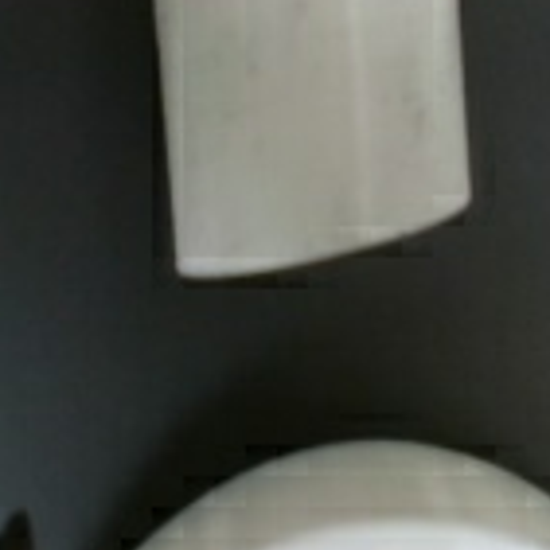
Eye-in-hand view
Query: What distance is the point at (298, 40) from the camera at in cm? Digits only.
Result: 6.8
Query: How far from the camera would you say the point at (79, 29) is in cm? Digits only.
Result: 10.8
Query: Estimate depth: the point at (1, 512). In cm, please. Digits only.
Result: 12.1
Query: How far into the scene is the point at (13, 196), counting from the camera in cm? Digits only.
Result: 11.2
